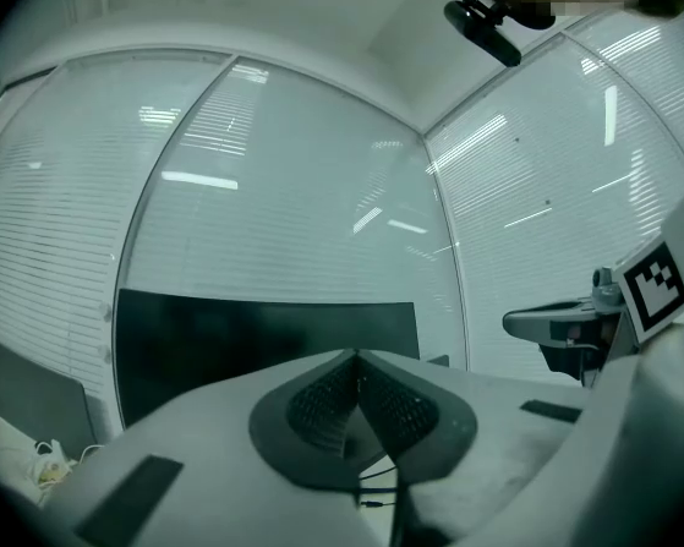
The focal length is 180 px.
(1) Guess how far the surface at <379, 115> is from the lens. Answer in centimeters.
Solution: 88.7 cm
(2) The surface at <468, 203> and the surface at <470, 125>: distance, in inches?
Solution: 20.2 in
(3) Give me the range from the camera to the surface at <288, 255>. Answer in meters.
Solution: 0.502 m
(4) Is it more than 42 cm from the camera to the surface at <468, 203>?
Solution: yes
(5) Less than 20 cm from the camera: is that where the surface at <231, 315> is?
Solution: no
